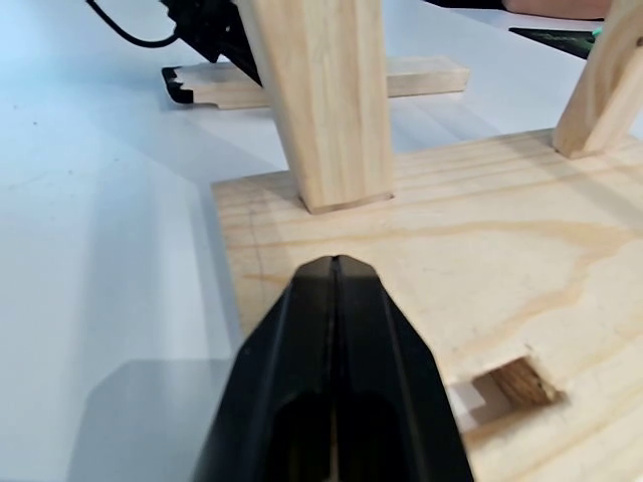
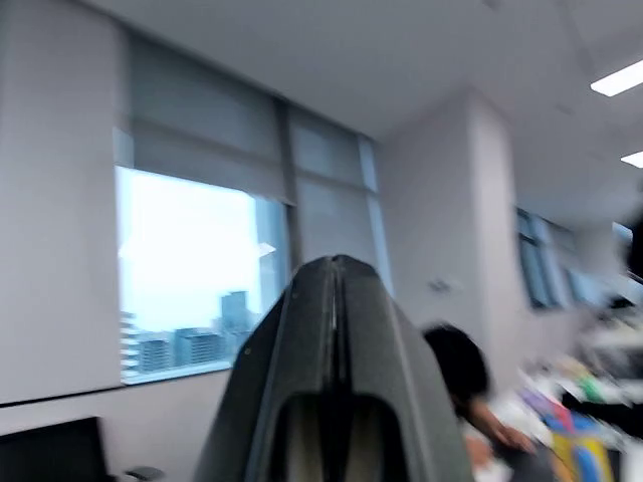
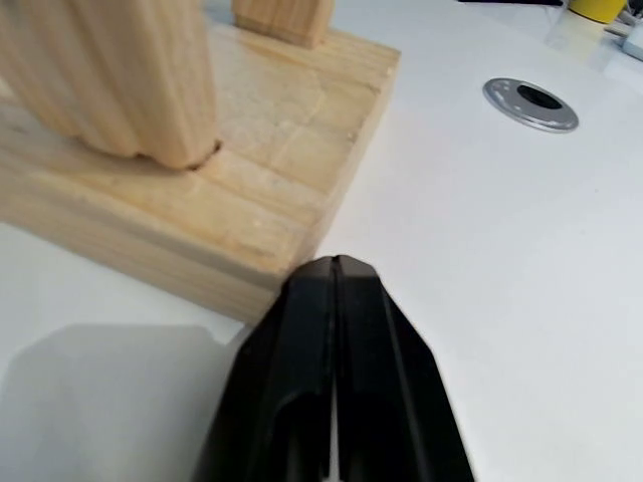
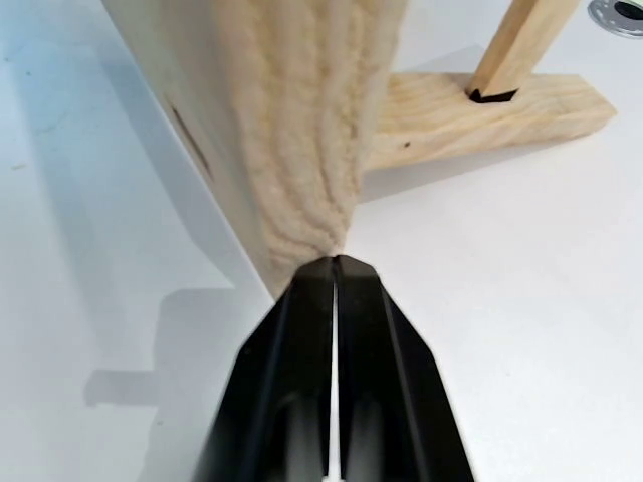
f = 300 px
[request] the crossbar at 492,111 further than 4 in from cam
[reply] yes
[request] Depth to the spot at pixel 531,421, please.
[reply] 5.2 in from the camera.
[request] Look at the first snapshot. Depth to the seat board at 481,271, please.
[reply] Close to 4.3 in.
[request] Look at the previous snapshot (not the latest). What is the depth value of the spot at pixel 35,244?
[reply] Depth: 3.5 in.
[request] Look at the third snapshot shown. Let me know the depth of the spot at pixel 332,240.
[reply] The spot at pixel 332,240 sits about 3.6 in away.
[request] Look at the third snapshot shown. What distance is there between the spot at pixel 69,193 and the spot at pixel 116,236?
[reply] That's roughly 0.6 in.
